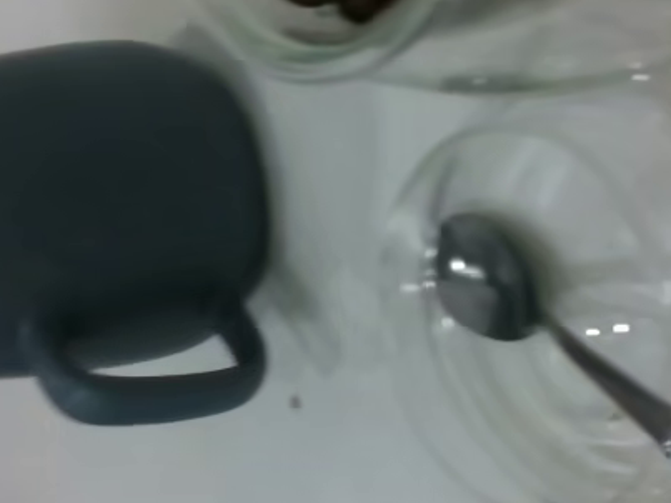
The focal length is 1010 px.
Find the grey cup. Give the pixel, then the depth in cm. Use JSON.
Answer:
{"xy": [79, 200], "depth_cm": 24.9}

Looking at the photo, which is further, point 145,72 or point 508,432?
point 145,72

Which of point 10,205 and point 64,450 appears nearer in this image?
point 10,205

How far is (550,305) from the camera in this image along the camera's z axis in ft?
0.67

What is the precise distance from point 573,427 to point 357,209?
80mm

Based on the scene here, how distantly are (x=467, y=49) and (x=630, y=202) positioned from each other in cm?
5.1

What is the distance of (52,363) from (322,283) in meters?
0.07

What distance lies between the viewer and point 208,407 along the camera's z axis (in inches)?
9.86

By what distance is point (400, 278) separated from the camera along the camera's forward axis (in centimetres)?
24.5

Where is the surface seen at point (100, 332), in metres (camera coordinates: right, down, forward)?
(-0.059, 0.021, 0.257)

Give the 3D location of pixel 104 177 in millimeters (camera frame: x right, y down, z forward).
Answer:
(-57, -18, 254)

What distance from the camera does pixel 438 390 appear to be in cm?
24.0

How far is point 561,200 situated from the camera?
19.8 cm

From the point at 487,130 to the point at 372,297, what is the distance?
0.06 meters

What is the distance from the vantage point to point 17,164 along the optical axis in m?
0.24

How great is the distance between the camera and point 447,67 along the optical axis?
22.1 centimetres

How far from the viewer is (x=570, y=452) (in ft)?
0.68

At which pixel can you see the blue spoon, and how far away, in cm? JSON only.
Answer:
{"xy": [488, 280], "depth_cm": 21.6}

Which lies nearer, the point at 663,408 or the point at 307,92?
the point at 663,408
